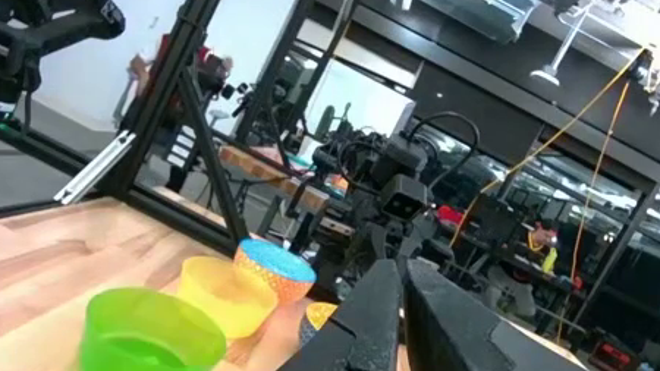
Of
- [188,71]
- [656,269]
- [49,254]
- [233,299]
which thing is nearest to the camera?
[49,254]

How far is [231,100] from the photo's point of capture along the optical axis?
2.597 metres

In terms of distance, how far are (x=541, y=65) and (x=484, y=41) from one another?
22.38 inches

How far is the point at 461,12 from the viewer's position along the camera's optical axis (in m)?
4.206

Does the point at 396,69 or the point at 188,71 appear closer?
the point at 188,71

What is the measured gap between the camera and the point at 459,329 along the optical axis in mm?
72

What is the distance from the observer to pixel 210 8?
0.736m

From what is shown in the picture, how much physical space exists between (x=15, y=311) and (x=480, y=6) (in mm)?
4345

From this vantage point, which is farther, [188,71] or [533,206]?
[533,206]

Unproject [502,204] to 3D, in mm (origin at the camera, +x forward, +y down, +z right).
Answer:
(4440, 180, 1641)

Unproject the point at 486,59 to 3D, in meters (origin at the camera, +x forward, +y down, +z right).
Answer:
(4.394, -1.170, 1.454)

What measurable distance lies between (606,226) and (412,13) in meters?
2.698

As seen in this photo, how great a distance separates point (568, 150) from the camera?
433.3 cm

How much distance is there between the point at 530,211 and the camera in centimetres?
440.6

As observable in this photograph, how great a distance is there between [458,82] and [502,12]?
71.0cm

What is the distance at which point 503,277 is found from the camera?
4492 millimetres

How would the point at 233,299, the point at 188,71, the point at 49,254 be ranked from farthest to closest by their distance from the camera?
1. the point at 188,71
2. the point at 233,299
3. the point at 49,254

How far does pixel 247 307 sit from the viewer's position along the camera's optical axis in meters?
0.546

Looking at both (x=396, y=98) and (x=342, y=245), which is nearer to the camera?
(x=342, y=245)

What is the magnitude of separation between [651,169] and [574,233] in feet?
3.024

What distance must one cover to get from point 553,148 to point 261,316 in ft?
14.445

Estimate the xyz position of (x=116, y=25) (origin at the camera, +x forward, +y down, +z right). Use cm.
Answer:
(90.6, -28.9, -38.5)

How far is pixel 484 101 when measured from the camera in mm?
4426
